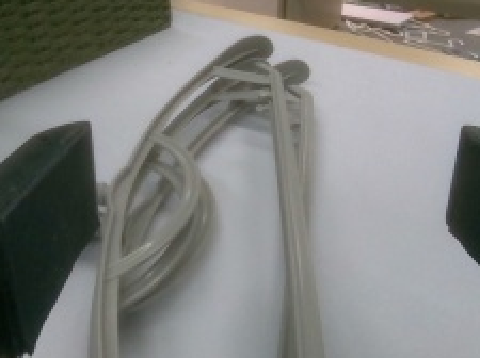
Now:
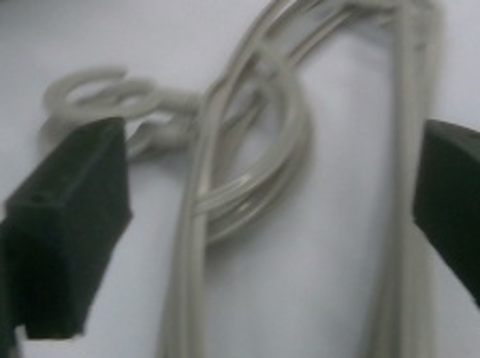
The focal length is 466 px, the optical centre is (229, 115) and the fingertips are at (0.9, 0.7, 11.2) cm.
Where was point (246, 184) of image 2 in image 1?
[152, 247]
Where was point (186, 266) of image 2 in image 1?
[101, 327]
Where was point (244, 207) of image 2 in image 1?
[152, 273]
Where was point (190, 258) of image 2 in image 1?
[106, 319]
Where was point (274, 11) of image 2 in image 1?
[169, 112]
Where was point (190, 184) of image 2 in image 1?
[103, 254]
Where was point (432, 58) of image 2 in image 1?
[307, 135]
